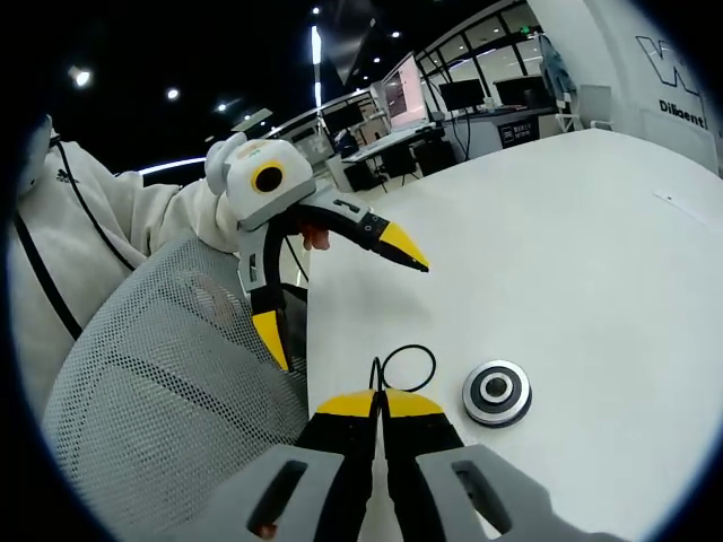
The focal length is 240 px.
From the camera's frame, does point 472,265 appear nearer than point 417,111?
Yes

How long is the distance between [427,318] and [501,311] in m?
0.07

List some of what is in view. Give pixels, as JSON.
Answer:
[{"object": "thin black rubber ring", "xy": [409, 349]}]

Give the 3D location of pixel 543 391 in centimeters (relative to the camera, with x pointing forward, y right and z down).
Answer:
(11.1, 11.0, 7.3)

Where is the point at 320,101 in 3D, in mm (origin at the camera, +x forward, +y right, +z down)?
(3877, -1066, -3645)

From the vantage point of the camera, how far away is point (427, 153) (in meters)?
2.26

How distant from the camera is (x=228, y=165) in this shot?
15.0 centimetres

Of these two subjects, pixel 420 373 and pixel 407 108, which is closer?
pixel 420 373

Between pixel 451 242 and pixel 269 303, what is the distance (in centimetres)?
22.2

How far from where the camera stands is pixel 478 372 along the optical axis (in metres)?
0.13

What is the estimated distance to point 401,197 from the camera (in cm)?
49.9

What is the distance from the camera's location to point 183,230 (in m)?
0.24

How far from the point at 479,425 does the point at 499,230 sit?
0.748 ft

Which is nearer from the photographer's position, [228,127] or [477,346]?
[477,346]

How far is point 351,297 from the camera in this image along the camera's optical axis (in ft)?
0.92

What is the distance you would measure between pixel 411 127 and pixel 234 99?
3.98 m

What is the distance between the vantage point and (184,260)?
8.20 inches

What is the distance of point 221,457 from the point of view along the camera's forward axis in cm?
11.7
